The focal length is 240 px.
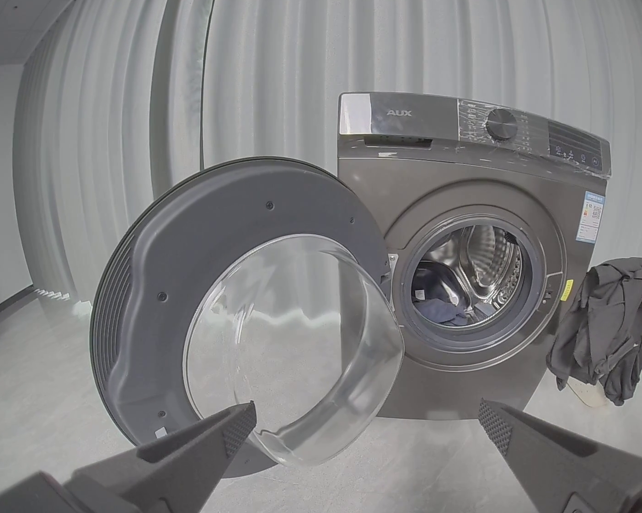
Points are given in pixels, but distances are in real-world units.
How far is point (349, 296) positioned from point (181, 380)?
0.247m

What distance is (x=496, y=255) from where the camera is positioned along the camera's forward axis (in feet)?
2.224

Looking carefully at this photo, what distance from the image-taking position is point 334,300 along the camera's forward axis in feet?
1.139

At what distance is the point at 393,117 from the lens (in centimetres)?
38.4

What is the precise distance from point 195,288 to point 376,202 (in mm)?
349

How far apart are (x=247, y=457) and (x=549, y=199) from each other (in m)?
0.700

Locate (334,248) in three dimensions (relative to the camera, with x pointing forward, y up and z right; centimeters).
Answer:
(32.2, 1.1, 1.7)

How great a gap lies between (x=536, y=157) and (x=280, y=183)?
0.463 metres

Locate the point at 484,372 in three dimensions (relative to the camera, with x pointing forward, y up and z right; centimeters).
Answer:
(47.9, -30.2, 42.4)

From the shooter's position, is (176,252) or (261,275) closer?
(176,252)

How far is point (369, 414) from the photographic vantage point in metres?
0.302

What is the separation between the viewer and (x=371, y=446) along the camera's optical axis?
535 millimetres

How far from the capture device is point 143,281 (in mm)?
173

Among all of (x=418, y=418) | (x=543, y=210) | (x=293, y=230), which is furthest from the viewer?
(x=418, y=418)

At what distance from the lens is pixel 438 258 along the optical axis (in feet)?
2.309

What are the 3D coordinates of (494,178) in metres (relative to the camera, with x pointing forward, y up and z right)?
(0.365, 0.157, 0.316)

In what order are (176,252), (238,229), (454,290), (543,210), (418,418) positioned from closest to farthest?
(176,252) < (238,229) < (543,210) < (418,418) < (454,290)

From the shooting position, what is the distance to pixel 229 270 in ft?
0.740

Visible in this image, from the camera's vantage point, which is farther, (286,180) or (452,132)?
(452,132)

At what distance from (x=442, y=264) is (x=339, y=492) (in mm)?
731

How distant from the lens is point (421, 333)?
1.643 feet

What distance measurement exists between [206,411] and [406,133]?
1.652ft
